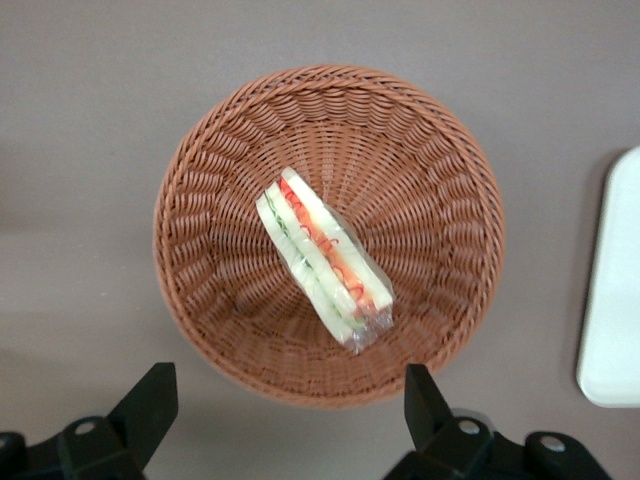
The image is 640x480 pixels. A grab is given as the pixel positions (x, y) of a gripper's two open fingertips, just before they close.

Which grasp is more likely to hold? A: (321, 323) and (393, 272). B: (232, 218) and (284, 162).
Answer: A

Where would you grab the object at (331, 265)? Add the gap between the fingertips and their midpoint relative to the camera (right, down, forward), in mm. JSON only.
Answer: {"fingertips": [[301, 307], [374, 246]], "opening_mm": 70, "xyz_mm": [10, 23, 281]}

